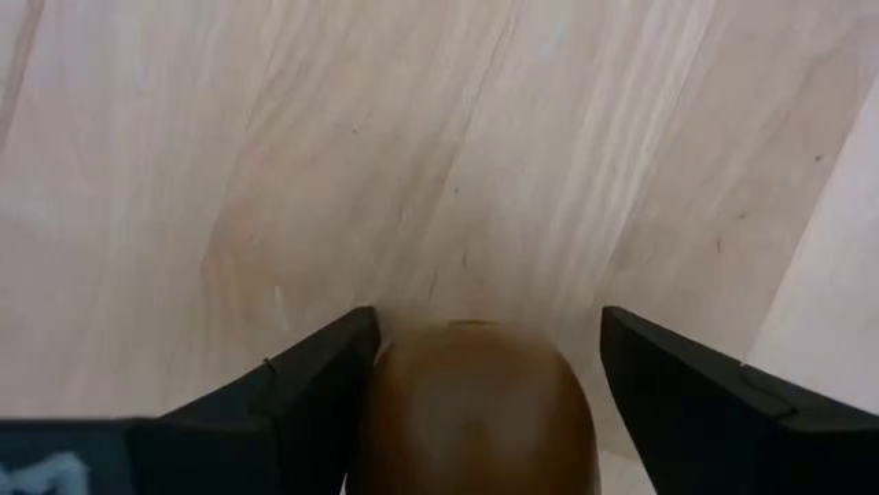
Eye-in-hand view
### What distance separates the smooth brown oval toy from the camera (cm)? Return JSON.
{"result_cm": 7}

